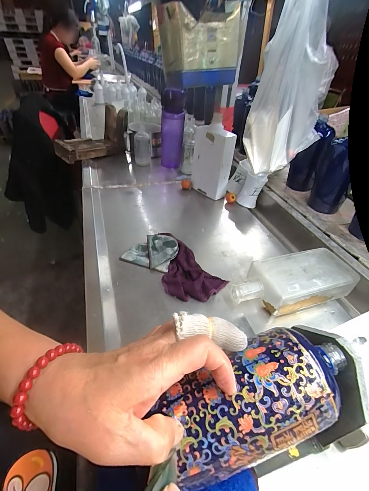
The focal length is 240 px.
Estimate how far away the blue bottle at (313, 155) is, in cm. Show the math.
Endpoints: (325, 120), (293, 190)
Physical size ≈ 21.4 cm
Apparent size = sqrt((325 - 293)^2 + (190 - 120)^2) = 77 px
Depth = focal length * physical size / apparent size = 240 * 21.4 / 77 = 66.7 cm
